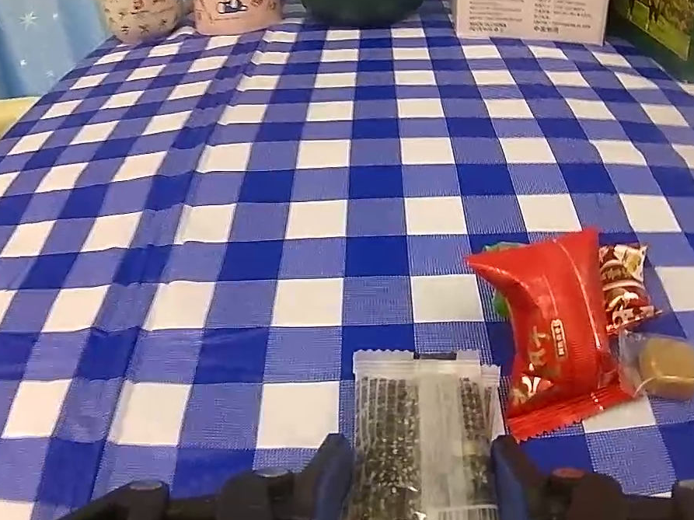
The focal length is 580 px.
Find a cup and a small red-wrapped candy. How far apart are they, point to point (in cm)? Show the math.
Cup: pixel (142, 5), depth ≈ 45.6 cm
Small red-wrapped candy: pixel (565, 377), depth ≈ 19.2 cm
Offset in the image plane ≈ 44.4 cm
Depth offset = 45.6 − 19.2 = 26.4 cm
Total distance = √(offset in the image plane² + depth offset²) = √(44.4² + 26.4²) = 51.7 cm
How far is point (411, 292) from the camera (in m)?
0.241
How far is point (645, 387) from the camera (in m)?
0.202
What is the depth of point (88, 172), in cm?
30.4
